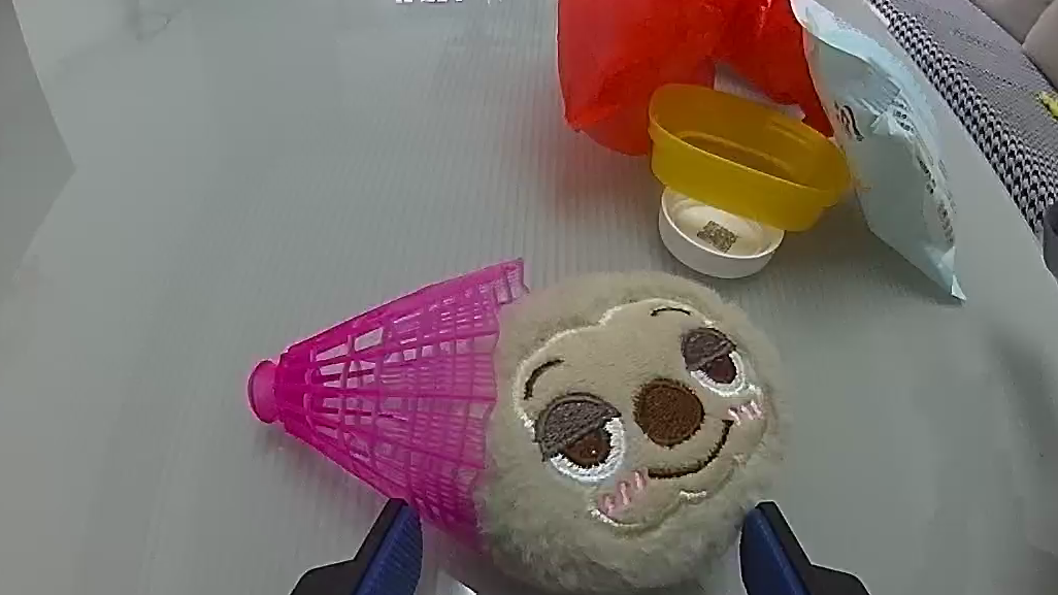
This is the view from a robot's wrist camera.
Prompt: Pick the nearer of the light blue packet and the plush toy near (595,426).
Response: Between the light blue packet and the plush toy near (595,426), the one closer to the camera is the plush toy.

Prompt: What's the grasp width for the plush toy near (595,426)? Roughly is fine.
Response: A gripper closing on the plush toy near (595,426) needs an opening of about 3 inches.

